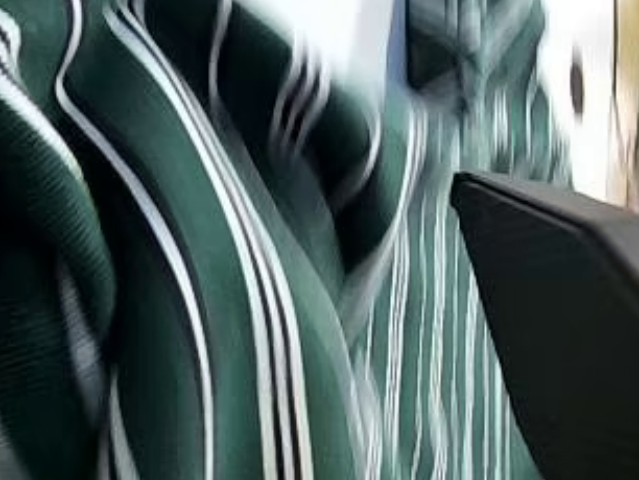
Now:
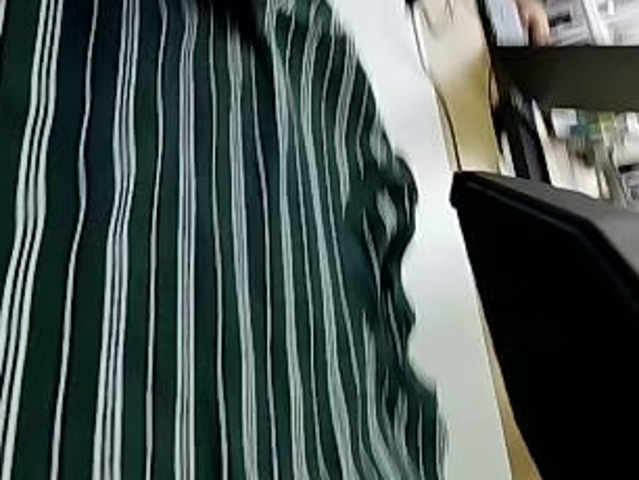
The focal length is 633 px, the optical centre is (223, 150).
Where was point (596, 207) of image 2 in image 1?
on the gripper
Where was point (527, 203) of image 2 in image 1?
on the gripper
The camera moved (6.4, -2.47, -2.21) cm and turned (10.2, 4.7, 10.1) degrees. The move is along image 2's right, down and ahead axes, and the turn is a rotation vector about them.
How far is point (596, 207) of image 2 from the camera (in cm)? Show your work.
Match in image 1: it moves with the camera, so can't triangulate
Estimated depth ≈ 7.1 cm
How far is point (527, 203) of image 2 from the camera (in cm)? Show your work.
Match in image 1: it moves with the camera, so can't triangulate
Estimated depth ≈ 7.7 cm
